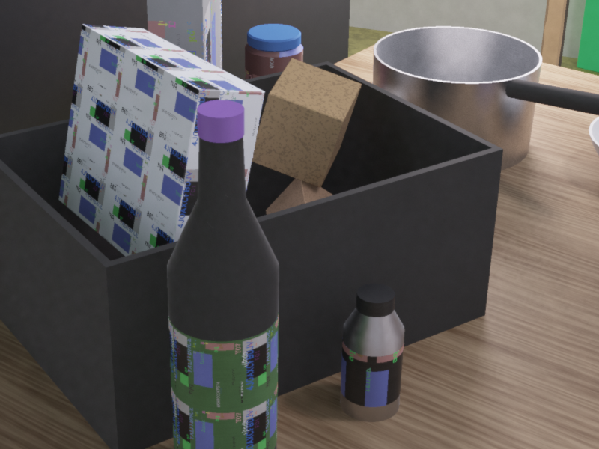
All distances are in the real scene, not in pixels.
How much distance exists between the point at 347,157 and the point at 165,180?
1.155ft

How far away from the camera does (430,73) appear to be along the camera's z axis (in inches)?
59.41

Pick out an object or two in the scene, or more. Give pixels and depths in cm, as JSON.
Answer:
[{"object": "bottle", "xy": [372, 356], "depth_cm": 92.0}]

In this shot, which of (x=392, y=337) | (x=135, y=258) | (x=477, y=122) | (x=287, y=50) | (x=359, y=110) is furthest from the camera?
(x=287, y=50)

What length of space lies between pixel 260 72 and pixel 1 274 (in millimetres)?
507

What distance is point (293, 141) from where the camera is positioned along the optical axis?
41.48 inches

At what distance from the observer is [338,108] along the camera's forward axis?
3.427 feet

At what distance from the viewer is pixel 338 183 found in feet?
4.05

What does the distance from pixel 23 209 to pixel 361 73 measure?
0.81 meters

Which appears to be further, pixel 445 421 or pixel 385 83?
pixel 385 83

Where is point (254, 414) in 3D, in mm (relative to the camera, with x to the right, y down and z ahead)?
(-32, 132, 816)

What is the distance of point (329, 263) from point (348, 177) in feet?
0.91

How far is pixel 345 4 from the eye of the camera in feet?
6.16

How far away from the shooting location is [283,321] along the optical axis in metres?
0.95

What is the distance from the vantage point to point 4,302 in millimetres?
1052

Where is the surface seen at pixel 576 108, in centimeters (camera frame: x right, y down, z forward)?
(29.3, -12.3, 124.3)

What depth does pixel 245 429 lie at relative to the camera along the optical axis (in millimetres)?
818

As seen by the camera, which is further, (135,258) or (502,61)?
(502,61)
